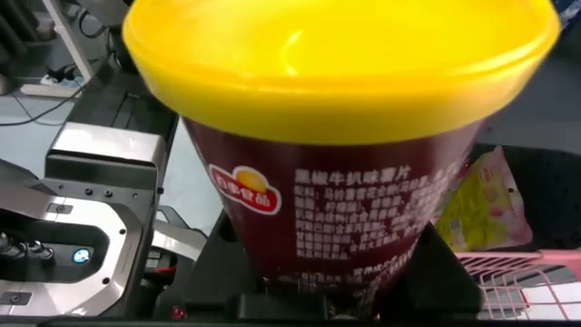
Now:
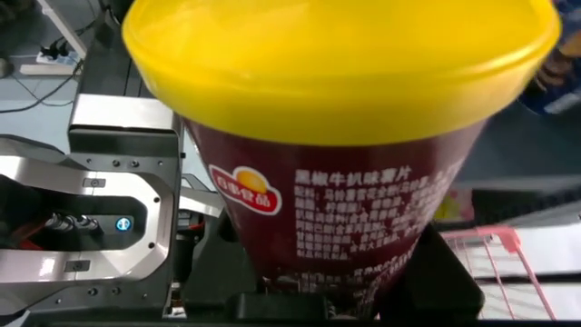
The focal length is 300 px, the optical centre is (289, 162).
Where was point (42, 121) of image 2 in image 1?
[30, 138]
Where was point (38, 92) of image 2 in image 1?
[34, 111]
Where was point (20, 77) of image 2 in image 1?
[20, 96]
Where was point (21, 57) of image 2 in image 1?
[26, 79]
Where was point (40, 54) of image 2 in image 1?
[45, 77]
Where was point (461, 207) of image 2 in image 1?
[511, 228]
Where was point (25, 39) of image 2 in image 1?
[37, 64]
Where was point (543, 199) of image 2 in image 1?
out of view
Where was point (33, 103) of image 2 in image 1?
[26, 120]
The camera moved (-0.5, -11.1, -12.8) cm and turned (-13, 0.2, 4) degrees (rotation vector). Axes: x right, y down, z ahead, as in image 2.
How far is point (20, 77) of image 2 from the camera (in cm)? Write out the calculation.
Same point in image 1: (20, 96)
Lens distortion: small
Without the rotation = (20, 96) rotated by (13, -0.2, -4) degrees = (-8, 41)
Parallax in y = 41 − 77 = -36 px
Pixels from centre = 41 − 162 = -121 px
Depth = (focal length × move down − pixels from centre × move ahead) / parallax = (300 × (-11.1) − (-121) × (-12.8)) / (-36) = (-3330 − 1548.8) / (-36) = -4878.8 / (-36) = 135.5 cm
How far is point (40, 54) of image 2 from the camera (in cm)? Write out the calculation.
Same point in image 1: (45, 77)
Lens distortion: small
Without the rotation = (45, 77) rotated by (13, -0.2, -4) degrees = (13, 16)
Parallax in y = 16 − 54 = -38 px
Pixels from centre = 16 − 162 = -146 px
Depth = (focal length × move down − pixels from centre × move ahead) / parallax = (300 × (-11.1) − (-146) × (-12.8)) / (-38) = (-3330 − 1868.8) / (-38) = -5198.8 / (-38) = 136.8 cm
